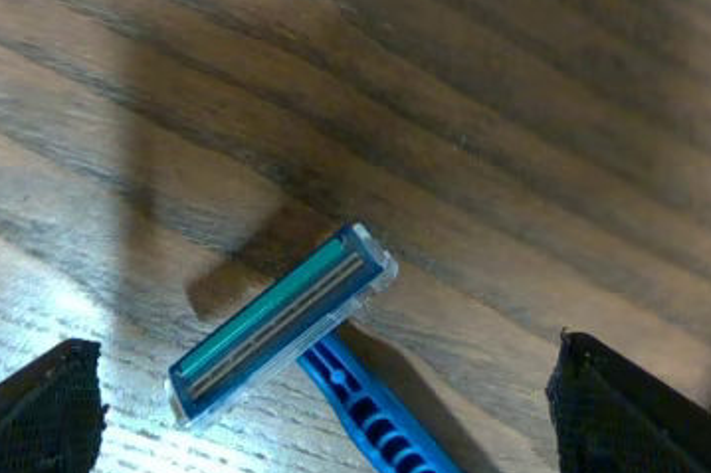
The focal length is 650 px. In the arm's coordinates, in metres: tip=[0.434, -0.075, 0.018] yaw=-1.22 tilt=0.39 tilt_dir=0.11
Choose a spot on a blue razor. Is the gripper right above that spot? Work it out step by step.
Blue razor: at (280, 331)
Where the gripper would land: (302, 348)
Error right in the picture ≈ -0.003 m
Error up in the picture ≈ 0.002 m
Picture right, in the arm's axes = (cos(yaw), sin(yaw)) = (cos(-1.22), sin(-1.22)) = (0.344, -0.939)
Picture up, in the arm's axes = (-sin(yaw), cos(yaw)) = (0.939, 0.344)
Move = error right × picture right + error up × picture up = -0.003 × (0.344, -0.939) + 0.002 × (0.939, 0.344) = (0.001, 0.004) m
Goal = tip + move = (0.434, -0.075) + (0.001, 0.004) = (0.435, -0.071) m
Distance to move = √(0.001² + 0.004²) = 0.004 m
Lined up (within 0.02 m)? 0.004 < 0.02, so yes
